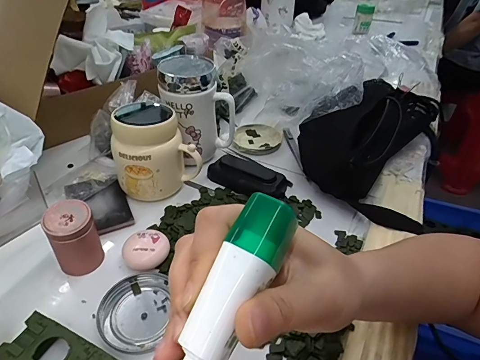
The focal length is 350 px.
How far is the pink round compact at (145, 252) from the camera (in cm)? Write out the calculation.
Edges: (121, 250), (170, 250)
Real span ≈ 5.2 cm
Span in pixels = 170 - 121 = 49 px
Distance = focal length · real span / span in pixels = 350 · 5.2 / 49 = 37.1 cm
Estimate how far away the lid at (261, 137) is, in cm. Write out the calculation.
Edges: (234, 135), (281, 142)
Real span ≈ 7.8 cm
Span in pixels = √((281 - 234)² + (142 - 135)²) = 48 px
Distance = focal length · real span / span in pixels = 350 · 7.8 / 48 = 56.9 cm
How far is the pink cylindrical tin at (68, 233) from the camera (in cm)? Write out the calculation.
Edges: (58, 201), (90, 272)
Real span ≈ 7.9 cm
Span in pixels = √((90 - 58)² + (272 - 201)²) = 78 px
Distance = focal length · real span / span in pixels = 350 · 7.9 / 78 = 35.4 cm
